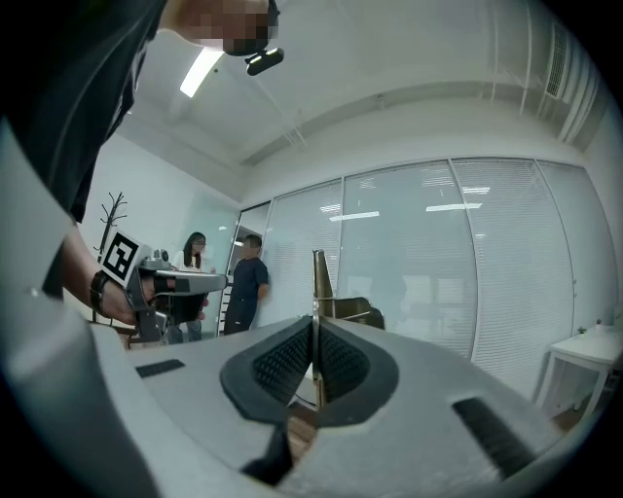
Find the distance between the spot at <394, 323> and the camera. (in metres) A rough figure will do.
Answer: I'd say 0.92 metres.
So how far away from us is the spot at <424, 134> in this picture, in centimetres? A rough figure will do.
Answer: The depth is 120 centimetres.
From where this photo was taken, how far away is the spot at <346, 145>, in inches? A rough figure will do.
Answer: Estimated at 69 inches.
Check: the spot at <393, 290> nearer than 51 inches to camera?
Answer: Yes
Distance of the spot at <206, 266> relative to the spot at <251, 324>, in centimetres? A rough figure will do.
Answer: Approximately 127 centimetres.
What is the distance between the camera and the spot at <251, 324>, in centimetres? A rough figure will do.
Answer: About 162 centimetres.
